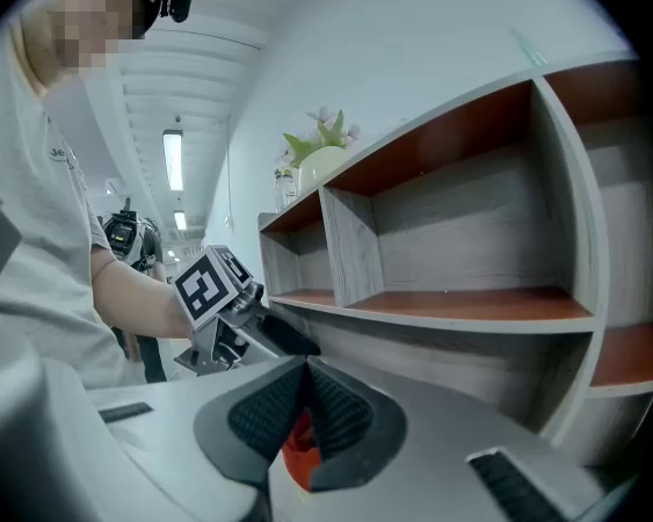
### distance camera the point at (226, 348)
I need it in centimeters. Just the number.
16.1

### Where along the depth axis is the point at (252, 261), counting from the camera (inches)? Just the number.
39.7

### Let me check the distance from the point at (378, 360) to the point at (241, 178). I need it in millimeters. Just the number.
1292

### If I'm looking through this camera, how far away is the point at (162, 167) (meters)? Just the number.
1.735

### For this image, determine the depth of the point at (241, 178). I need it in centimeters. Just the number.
108.1

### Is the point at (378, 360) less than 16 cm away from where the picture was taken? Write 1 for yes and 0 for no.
0

